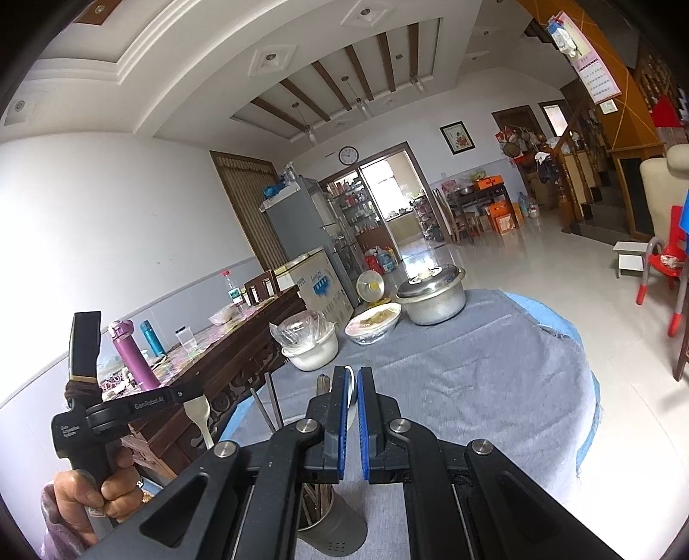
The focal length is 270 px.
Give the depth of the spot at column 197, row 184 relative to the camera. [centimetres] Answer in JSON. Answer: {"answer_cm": 216.1}
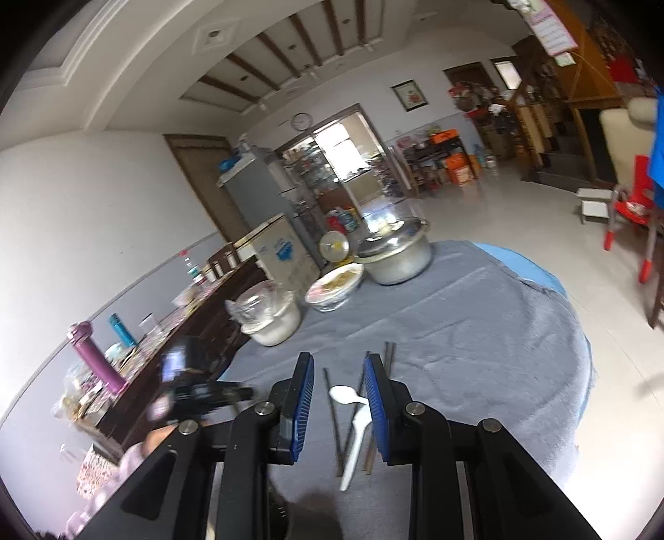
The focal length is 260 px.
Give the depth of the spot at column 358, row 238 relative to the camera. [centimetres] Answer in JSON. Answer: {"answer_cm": 369.9}
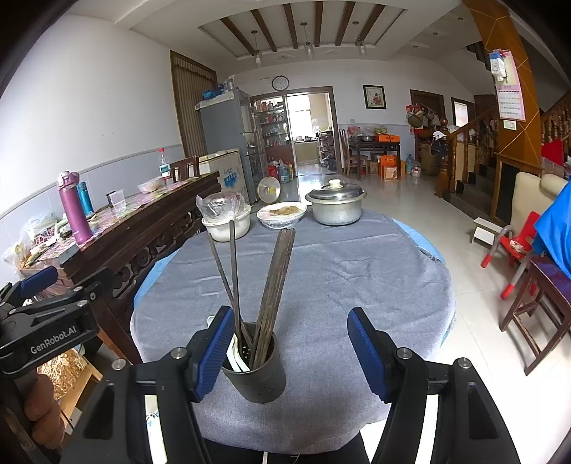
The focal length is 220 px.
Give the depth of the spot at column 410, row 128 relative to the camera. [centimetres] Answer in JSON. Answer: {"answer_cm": 385.9}
